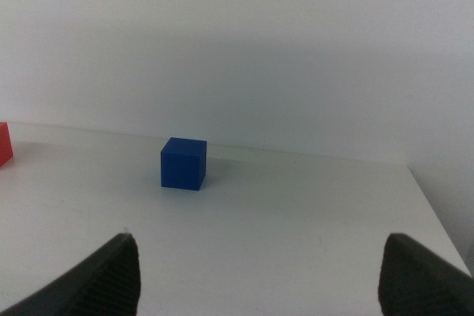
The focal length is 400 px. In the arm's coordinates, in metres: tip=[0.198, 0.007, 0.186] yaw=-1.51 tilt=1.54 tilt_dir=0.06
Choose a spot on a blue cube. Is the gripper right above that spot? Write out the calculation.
Blue cube: pixel (183, 164)
Where the gripper would land: below the image
Offset right in the image ~ -0.068 m
Offset up in the image ~ 0.363 m
Image right, in the arm's axes = (cos(yaw), sin(yaw)) = (cos(-1.51), sin(-1.51)) = (0.061, -0.998)
Image up, in the arm's axes = (-sin(yaw), cos(yaw)) = (0.998, 0.061)
Move = offset right * image right + offset up * image up = -0.068 * (0.061, -0.998) + 0.363 * (0.998, 0.061) = (0.358, 0.090) m
Goal = tip + move = (0.198, 0.007) + (0.358, 0.090) = (0.556, 0.097) m
Length of the move = sqrt(0.358**2 + 0.090**2) = 0.369 m
Lined up (within 0.02 m)? 0.369 >= 0.02, so no
